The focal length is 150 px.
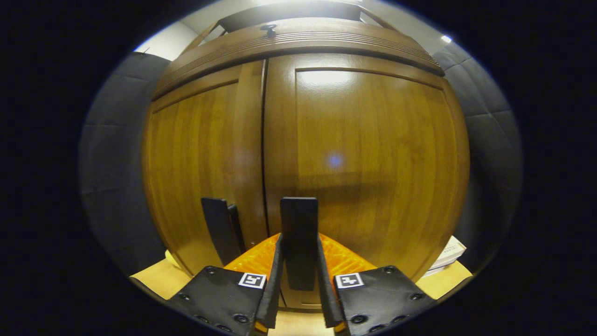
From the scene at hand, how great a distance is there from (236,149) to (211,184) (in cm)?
5.7

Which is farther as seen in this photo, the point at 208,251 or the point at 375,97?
the point at 208,251

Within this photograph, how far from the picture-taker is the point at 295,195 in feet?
0.467

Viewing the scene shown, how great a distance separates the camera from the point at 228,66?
0.457 feet

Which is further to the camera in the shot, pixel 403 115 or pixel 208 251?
pixel 208 251

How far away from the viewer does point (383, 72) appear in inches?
4.60

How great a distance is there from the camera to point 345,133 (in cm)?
13.2

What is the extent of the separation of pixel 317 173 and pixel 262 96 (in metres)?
0.108

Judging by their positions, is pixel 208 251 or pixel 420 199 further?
pixel 208 251

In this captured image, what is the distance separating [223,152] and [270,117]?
67mm

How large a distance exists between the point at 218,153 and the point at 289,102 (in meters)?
0.099

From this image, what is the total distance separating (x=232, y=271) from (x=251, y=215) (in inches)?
3.48

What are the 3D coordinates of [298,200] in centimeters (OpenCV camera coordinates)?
(-0.1, 2.5, 11.2)

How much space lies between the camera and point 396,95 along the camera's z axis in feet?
0.391

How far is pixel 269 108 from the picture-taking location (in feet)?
0.452

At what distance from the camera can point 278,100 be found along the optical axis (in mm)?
136

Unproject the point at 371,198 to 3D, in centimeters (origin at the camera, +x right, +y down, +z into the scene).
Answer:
(7.2, 3.0, 13.5)

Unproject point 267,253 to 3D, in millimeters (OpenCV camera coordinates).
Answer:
(-24, 71, 97)

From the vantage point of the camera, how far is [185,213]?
0.165 meters

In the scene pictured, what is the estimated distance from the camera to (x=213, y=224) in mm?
122

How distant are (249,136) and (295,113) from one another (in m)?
0.052
